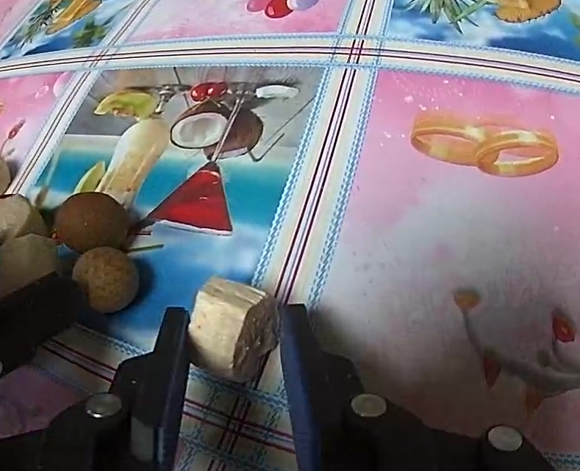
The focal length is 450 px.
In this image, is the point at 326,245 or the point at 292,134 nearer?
the point at 326,245

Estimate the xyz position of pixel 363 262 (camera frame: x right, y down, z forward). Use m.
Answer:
(0.022, 0.008, 0.135)

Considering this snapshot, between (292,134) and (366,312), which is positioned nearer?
(366,312)

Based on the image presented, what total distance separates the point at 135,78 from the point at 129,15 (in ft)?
0.237

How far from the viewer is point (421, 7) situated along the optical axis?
7.34 inches

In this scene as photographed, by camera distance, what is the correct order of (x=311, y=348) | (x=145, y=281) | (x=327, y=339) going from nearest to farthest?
(x=311, y=348)
(x=327, y=339)
(x=145, y=281)

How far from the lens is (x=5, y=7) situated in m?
0.322

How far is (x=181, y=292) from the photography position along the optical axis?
143mm

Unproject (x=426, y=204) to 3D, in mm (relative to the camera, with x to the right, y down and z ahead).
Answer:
(44, -9, 140)

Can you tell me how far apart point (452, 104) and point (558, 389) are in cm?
10.4

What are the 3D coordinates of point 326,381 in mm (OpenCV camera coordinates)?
(8, 30, 90)

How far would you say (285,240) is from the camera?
14.5 centimetres

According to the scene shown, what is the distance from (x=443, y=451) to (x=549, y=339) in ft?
0.195

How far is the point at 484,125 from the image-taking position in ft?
0.487

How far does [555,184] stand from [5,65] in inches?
13.17

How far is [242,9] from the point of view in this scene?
0.215 metres

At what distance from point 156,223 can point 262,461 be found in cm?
9.1

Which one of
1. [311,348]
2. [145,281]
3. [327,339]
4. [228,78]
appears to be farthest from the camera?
[228,78]

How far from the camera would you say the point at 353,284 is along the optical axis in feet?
0.435

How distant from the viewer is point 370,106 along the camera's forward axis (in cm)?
16.3

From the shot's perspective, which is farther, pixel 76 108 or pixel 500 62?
pixel 76 108

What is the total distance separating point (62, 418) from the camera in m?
0.069

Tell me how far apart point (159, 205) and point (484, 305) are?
0.117 metres
